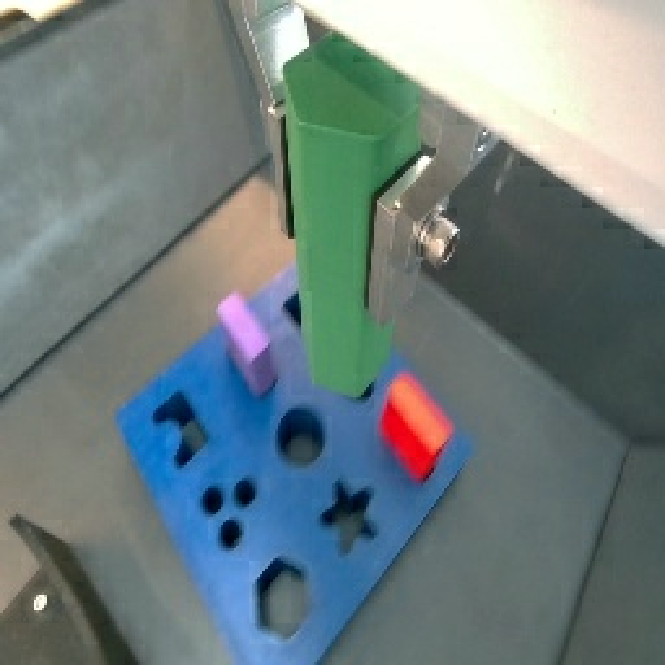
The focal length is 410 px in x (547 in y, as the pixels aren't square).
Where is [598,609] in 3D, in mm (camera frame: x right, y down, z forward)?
(226, 171, 331)

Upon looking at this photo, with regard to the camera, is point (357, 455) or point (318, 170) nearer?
point (318, 170)

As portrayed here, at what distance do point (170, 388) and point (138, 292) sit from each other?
0.497 feet

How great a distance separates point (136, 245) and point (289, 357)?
236mm

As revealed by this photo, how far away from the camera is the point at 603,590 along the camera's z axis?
0.336 m

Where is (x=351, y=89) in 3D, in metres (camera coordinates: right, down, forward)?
(0.007, -0.047, 0.104)

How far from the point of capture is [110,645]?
296 millimetres

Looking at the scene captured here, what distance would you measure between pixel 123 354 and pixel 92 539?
147 millimetres

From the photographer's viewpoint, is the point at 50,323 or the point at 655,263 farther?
the point at 50,323

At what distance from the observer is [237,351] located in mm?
353

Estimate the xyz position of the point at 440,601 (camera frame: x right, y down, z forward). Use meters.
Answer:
(0.100, 0.175, 0.349)

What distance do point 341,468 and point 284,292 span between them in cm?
15.0

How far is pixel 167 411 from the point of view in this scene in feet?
1.231

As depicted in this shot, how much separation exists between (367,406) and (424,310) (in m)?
0.150

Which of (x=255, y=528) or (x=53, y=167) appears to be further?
(x=53, y=167)

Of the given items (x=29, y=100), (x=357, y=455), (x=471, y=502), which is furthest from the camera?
(x=29, y=100)

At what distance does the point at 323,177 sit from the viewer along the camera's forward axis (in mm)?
110

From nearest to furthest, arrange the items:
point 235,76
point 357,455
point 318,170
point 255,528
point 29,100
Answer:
point 318,170 < point 255,528 < point 357,455 < point 29,100 < point 235,76

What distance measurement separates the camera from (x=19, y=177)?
0.423 m

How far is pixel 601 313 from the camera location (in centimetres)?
37.9

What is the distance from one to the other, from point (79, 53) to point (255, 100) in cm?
21.4

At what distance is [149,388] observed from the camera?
1.222 ft

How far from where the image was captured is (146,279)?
1.599 ft
